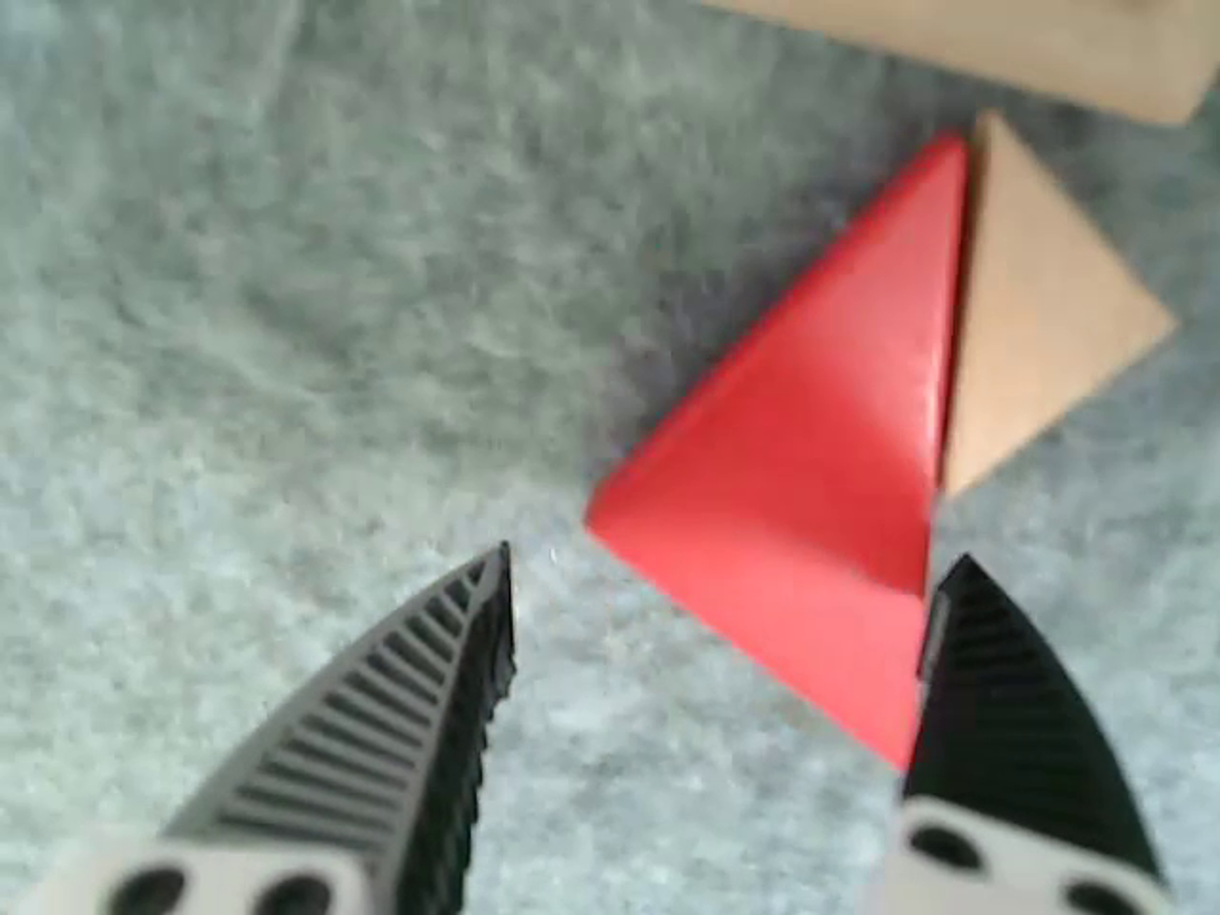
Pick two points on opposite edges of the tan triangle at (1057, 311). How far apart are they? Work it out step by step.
Real size: about 2.8 cm
Endpoints: (961, 303), (1174, 322)
Apparent size = sqrt((1174 - 961)^2 + (322 - 303)^2) = 214 px
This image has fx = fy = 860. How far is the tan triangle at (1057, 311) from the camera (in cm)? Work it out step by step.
Depth = focal length * real size / apparent size = 860 * 2.8 / 214 = 11.3 cm
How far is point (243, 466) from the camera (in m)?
0.143
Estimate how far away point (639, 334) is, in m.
0.126
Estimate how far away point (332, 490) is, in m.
0.142
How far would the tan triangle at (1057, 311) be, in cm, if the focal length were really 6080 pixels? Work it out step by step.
Depth = focal length * real size / apparent size = 6080 * 2.8 / 214 = 79.6 cm
